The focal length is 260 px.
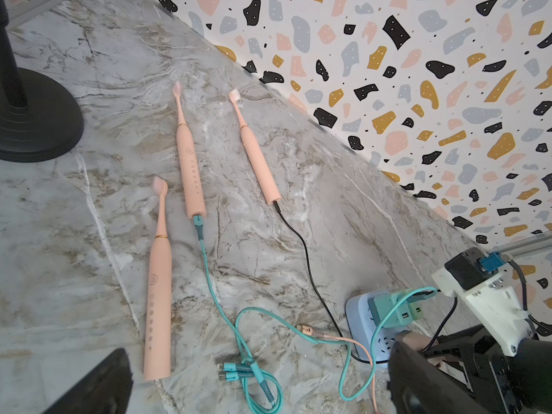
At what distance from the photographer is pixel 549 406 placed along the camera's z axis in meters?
0.229

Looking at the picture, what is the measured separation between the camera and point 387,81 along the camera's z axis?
0.544 m

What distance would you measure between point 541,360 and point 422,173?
509mm

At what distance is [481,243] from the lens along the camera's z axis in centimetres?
81.4

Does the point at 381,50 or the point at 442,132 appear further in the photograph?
the point at 442,132

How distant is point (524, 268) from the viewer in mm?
766

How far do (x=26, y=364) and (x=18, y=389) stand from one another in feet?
0.058

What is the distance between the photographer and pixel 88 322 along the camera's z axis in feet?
0.758

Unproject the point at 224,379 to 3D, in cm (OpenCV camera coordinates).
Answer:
(-5.8, 17.9, 27.5)

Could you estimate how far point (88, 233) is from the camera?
0.858ft

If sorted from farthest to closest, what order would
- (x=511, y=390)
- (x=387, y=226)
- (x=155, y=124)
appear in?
(x=387, y=226), (x=155, y=124), (x=511, y=390)

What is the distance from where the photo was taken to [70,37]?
13.79 inches

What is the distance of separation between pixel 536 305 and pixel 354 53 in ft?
2.472

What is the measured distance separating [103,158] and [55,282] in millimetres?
146

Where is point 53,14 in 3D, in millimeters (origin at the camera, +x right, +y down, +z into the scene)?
(-321, -259, 351)

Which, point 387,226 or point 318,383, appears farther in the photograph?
point 387,226

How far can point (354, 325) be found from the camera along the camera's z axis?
390 millimetres
